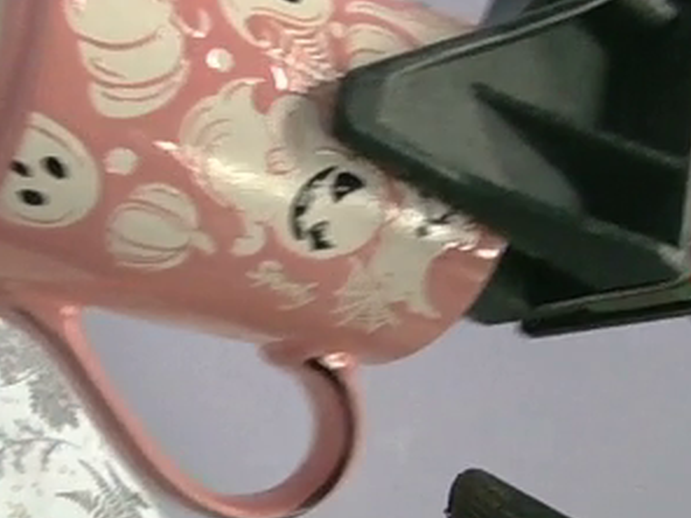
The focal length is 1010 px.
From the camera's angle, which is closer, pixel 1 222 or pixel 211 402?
pixel 1 222

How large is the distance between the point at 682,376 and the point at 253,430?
0.298 m

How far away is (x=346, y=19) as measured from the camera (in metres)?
0.206

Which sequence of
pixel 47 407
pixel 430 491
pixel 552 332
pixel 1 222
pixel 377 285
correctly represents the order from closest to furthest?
pixel 1 222, pixel 377 285, pixel 552 332, pixel 47 407, pixel 430 491

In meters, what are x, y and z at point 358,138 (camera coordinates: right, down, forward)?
(0.001, -0.022, 0.192)

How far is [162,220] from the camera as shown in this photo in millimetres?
185

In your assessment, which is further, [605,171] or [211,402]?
[211,402]

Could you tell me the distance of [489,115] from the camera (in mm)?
214

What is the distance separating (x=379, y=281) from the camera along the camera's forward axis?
213mm

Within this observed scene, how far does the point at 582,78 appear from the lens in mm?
234

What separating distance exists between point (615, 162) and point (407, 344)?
0.057m

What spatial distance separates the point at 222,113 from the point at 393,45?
4.4 centimetres

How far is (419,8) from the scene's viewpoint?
226 mm

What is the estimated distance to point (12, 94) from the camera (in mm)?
169

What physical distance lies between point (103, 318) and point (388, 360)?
0.544 meters

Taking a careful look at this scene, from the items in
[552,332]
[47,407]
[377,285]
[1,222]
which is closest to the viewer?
[1,222]

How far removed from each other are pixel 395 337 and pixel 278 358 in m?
0.027

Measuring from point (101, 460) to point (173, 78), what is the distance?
0.539 metres

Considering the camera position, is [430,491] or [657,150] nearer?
[657,150]

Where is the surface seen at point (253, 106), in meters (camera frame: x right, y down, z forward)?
(-0.018, -0.028, 0.187)

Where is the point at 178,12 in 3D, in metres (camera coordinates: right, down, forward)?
(-0.030, -0.044, 0.181)

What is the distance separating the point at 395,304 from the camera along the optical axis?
219 millimetres

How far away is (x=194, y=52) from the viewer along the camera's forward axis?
0.181 m
